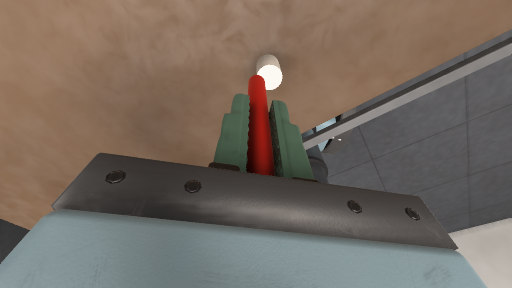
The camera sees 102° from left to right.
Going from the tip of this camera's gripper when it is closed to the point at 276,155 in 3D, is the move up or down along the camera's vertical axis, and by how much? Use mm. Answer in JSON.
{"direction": "down", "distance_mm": 31}

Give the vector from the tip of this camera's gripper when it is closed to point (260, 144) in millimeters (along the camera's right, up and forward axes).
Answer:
(1, -25, -42)

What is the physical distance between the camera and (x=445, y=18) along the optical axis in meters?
0.29

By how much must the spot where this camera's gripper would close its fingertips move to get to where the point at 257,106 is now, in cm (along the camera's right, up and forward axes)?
(-0.1, 0.1, -0.8)

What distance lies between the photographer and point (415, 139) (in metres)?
1.42

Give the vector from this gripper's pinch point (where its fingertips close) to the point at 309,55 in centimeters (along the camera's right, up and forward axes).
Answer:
(8.1, 11.1, 16.8)

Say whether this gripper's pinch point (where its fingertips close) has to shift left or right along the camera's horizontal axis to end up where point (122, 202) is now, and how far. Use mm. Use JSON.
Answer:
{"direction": "left", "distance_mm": 35}

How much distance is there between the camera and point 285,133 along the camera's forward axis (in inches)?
4.46

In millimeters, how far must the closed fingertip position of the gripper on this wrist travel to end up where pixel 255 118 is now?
23

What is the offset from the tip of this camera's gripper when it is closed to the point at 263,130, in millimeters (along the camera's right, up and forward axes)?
(3, -17, -30)

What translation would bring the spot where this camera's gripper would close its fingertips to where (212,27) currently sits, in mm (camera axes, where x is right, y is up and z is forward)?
(-64, 141, 144)

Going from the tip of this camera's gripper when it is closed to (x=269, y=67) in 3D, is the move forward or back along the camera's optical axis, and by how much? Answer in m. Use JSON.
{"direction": "forward", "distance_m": 0.130}

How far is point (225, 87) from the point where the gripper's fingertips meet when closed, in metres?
0.22

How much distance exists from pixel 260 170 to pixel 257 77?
0.384 ft

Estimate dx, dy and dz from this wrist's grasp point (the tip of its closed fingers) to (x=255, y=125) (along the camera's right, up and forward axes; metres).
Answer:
(-0.002, -0.014, -0.027)

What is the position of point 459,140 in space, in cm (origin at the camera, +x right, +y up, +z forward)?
(140.3, 2.4, 142.8)

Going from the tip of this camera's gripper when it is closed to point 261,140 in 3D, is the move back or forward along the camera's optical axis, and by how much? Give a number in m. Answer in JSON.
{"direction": "back", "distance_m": 0.039}

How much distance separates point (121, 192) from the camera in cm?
5.4
